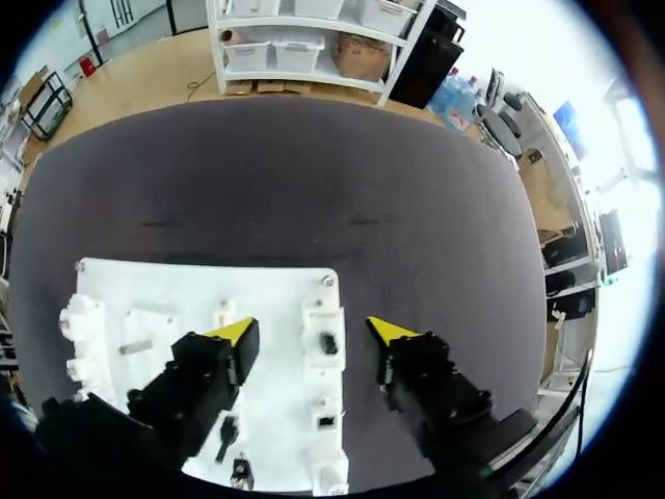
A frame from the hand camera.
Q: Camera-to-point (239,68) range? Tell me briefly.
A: Point (239,68) has a depth from the camera of 92.1 cm.
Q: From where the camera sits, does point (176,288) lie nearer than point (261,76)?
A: Yes
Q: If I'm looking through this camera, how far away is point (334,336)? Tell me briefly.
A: From the lens, point (334,336) is about 15.0 cm away.
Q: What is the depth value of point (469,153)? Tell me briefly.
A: The distance between the lens and point (469,153) is 28.6 cm.
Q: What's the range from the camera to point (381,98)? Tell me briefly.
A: In camera coordinates, point (381,98) has a depth of 116.5 cm.
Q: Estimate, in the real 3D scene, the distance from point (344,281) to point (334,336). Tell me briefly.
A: Going straight from point (344,281) to point (334,336) covers 5.6 cm.
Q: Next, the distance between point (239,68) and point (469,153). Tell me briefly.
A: The real-world distance between point (239,68) and point (469,153) is approximately 130.7 cm.
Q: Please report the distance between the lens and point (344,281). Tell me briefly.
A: Looking through the camera, point (344,281) is about 19.3 cm away.
